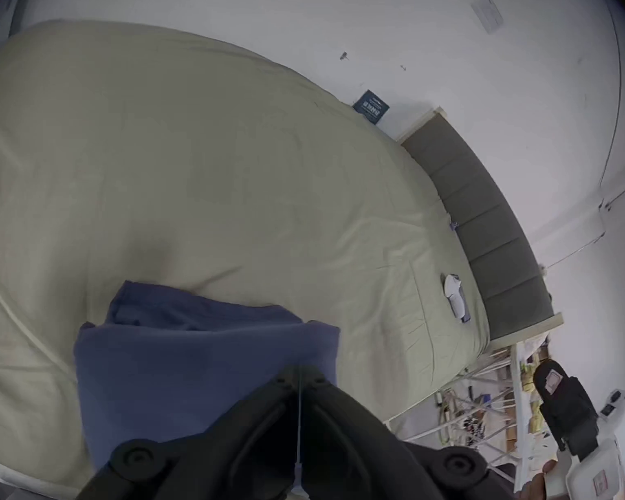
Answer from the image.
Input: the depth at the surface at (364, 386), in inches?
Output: 10.6 in
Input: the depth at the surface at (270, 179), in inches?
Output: 13.2 in
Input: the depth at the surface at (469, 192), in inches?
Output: 33.4 in
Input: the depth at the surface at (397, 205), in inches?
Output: 24.1 in
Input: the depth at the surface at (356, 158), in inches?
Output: 23.3 in
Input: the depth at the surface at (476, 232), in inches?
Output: 31.5 in
